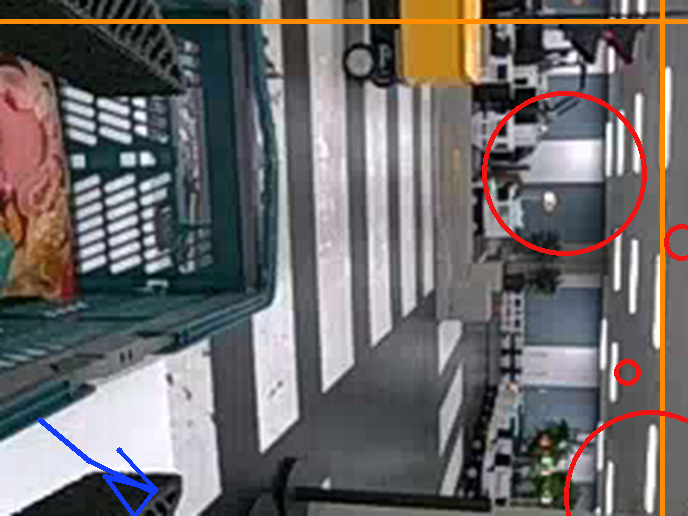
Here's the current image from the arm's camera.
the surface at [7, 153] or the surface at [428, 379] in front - The surface at [7, 153].
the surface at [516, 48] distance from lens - 9.20 metres.
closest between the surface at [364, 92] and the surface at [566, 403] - The surface at [364, 92].
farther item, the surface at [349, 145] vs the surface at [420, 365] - The surface at [420, 365].
